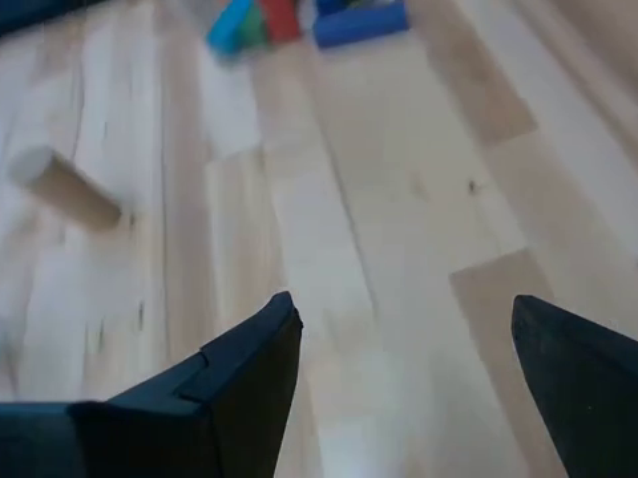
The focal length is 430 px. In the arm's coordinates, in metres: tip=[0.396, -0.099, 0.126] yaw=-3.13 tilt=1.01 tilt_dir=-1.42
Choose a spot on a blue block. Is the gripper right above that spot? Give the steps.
Blue block: at (360, 24)
Spot straight below the gripper: (445, 428)
Gap right in the image ≈ -0.029 m
Gap up in the image ≈ 0.288 m
Image right, in the arm's axes = (cos(yaw), sin(yaw)) = (cos(-3.13), sin(-3.13)) = (-1.000, -0.012)
Image up, in the arm's axes = (-sin(yaw), cos(yaw)) = (0.012, -1.000)
Move = gap right · image right + gap up · image up = -0.029 · (-1.000, -0.012) + 0.288 · (0.012, -1.000) = (0.032, -0.288) m
Target = tip + move = (0.396, -0.099) + (0.032, -0.288) = (0.428, -0.387) m
Distance to move = √(0.032² + (-0.288)²) = 0.290 m
Lined up (within 0.02 m)? 0.290 ≥ 0.02, so no
